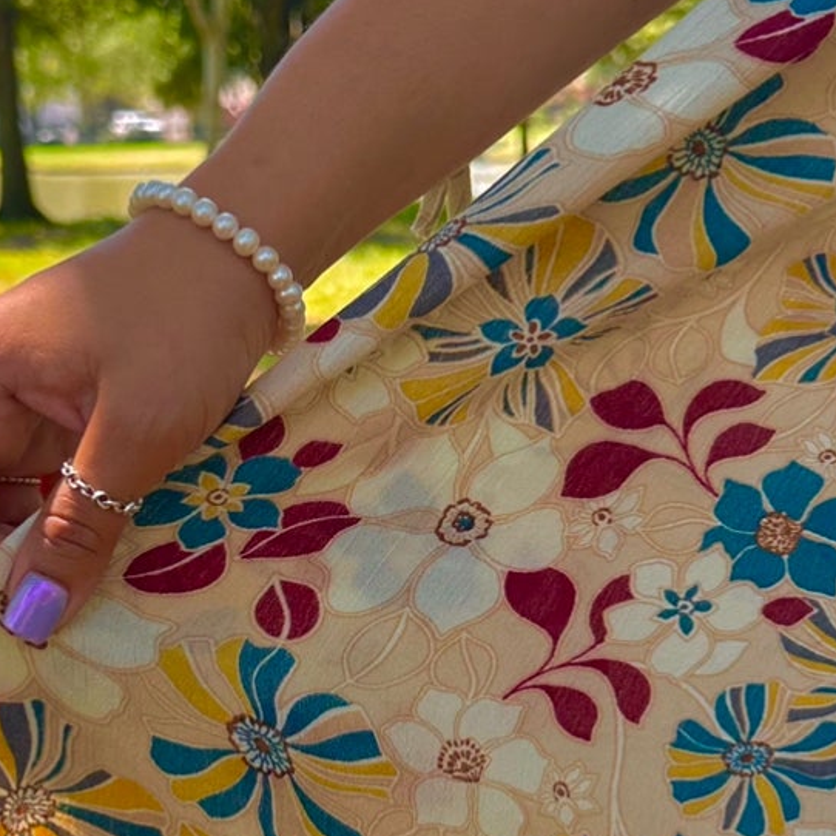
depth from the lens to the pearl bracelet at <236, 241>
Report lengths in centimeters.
Roughly 60.8 centimeters
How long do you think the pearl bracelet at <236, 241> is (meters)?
Roughly 0.063 meters
